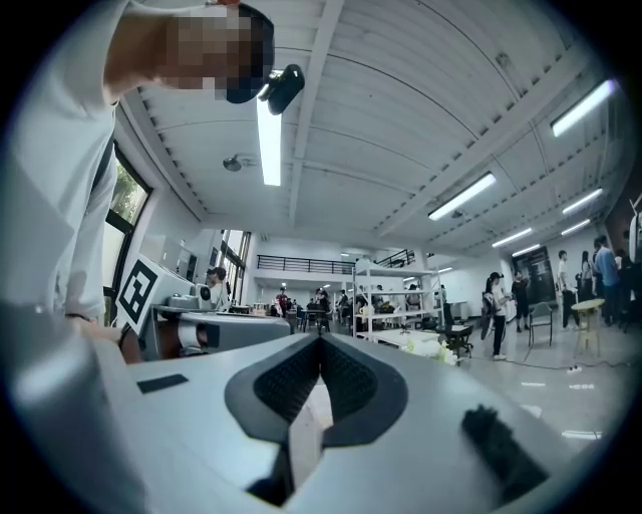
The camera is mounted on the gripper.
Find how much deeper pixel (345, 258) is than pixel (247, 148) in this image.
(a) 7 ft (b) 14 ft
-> (b)
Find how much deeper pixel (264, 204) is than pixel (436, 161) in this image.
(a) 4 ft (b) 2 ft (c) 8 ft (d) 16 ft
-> (a)
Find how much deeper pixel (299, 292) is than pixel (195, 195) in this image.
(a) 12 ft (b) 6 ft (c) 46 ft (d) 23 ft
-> (a)
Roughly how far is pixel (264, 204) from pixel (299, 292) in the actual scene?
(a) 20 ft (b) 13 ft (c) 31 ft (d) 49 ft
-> (b)
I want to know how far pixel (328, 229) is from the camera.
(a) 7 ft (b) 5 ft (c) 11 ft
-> (c)
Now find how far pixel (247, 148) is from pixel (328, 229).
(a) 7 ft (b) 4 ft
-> (a)
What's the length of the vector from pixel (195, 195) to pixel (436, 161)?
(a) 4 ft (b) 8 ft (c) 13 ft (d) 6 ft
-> (c)
